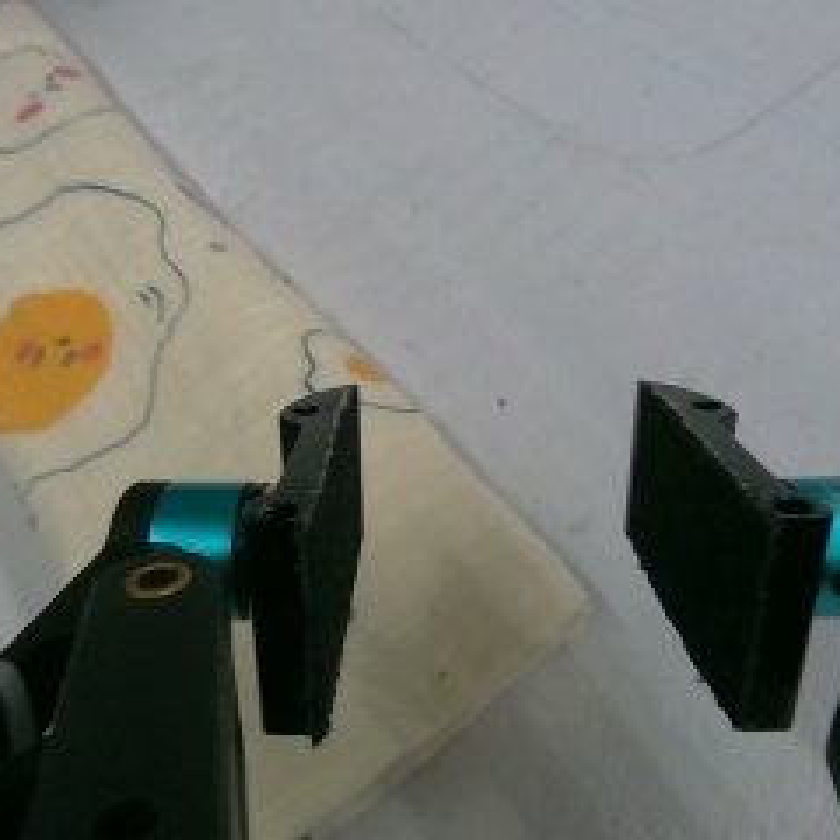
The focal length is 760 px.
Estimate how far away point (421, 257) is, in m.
0.186
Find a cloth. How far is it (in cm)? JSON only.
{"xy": [138, 341], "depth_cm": 17.6}
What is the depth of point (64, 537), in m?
0.155
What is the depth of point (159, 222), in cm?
19.4
